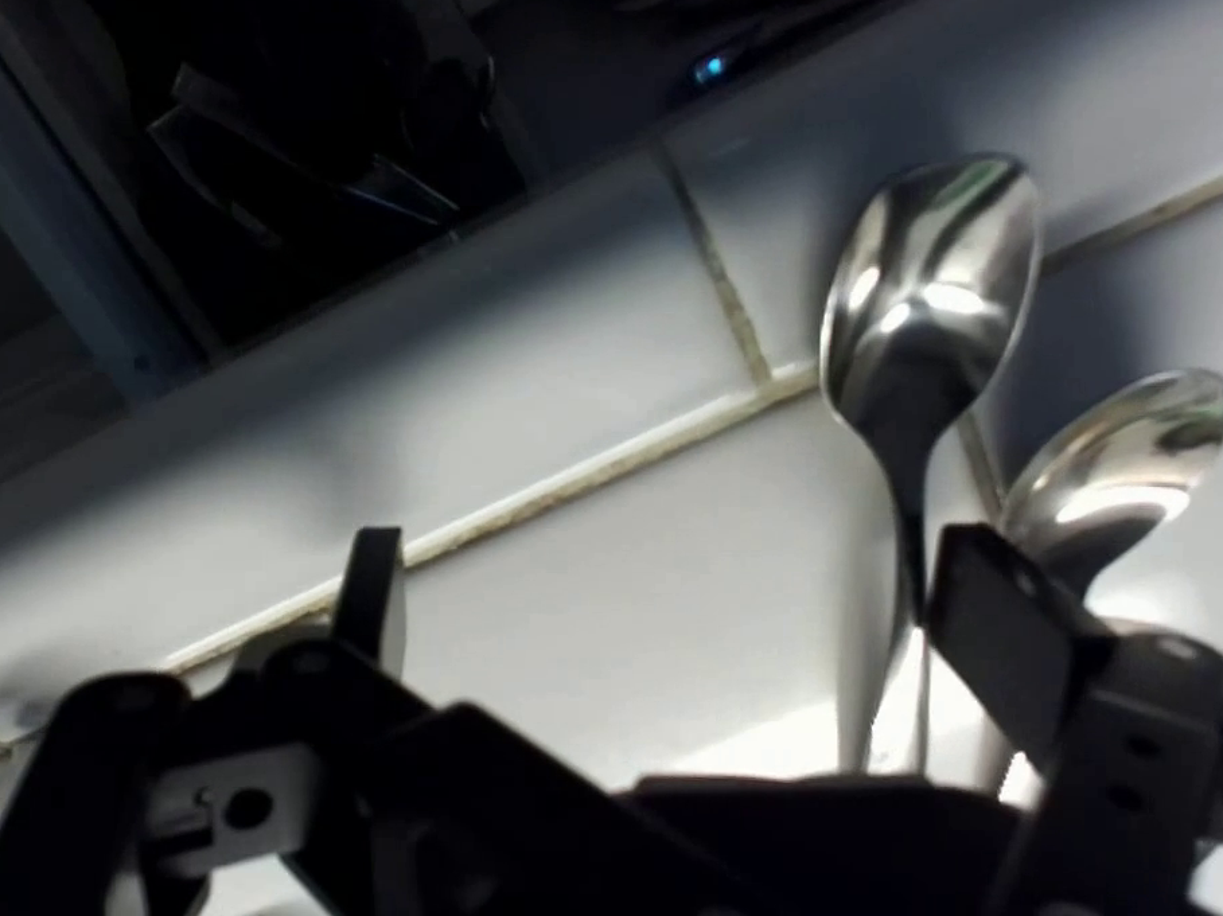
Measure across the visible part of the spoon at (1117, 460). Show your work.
Real size ~ 2.1 cm
Opposite edges: (1080, 417), (1169, 520)
Size in pixels = sqrt((1169 - 1080)**2 + (520 - 417)**2) = 136 px
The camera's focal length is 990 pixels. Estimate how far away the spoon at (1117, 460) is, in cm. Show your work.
Distance from the camera = focal length * real size / size in pixels = 990 * 2.1 / 136 = 15.3 cm
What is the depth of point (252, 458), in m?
0.162
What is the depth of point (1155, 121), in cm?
14.3
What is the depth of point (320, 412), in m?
0.160
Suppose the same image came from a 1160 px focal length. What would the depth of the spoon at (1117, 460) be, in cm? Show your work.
Distance from the camera = focal length * real size / size in pixels = 1160 * 2.1 / 136 = 17.9 cm
